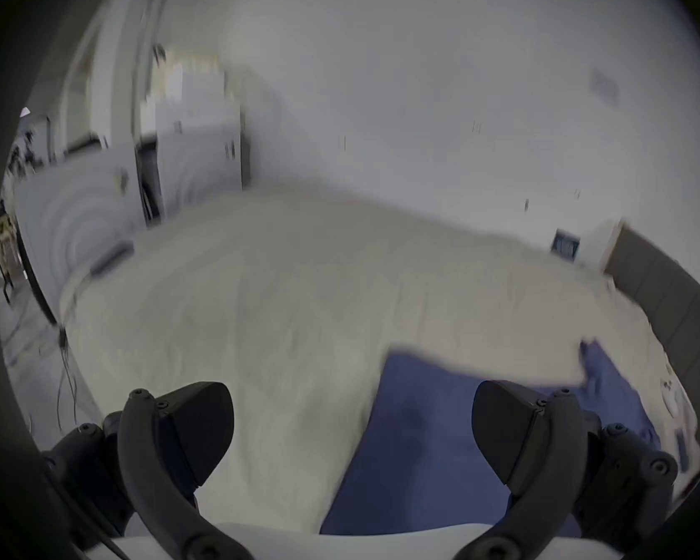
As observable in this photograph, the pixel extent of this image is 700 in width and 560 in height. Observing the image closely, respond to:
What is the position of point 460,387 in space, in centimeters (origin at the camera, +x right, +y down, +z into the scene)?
(18.0, 18.0, 33.9)

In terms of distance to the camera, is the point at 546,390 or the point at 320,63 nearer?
the point at 546,390

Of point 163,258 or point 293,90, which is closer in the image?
point 163,258

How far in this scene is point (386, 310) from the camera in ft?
1.61

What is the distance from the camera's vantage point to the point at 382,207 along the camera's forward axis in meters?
1.18

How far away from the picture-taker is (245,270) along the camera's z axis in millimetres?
552

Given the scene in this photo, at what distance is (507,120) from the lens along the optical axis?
2.468 feet

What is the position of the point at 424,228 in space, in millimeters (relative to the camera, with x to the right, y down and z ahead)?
(324, -224, 981)

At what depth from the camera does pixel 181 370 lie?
30.5 centimetres

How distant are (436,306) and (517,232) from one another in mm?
838

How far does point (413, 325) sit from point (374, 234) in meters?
0.45

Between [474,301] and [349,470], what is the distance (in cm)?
48.6

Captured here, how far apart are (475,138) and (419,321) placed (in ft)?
3.06

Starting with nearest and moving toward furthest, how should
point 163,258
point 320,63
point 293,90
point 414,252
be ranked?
1. point 163,258
2. point 414,252
3. point 320,63
4. point 293,90

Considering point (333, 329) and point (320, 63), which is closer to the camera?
point (333, 329)

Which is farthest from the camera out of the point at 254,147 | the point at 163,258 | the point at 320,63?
the point at 254,147

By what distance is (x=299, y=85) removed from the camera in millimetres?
984

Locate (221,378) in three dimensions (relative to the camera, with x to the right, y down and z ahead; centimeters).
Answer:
(-19.8, 15.3, 31.3)

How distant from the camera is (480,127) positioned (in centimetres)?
82.2

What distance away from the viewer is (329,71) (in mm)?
900

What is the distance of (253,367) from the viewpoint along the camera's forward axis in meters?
0.34

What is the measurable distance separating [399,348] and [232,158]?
129.1 cm

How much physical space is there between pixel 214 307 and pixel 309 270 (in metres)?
0.25
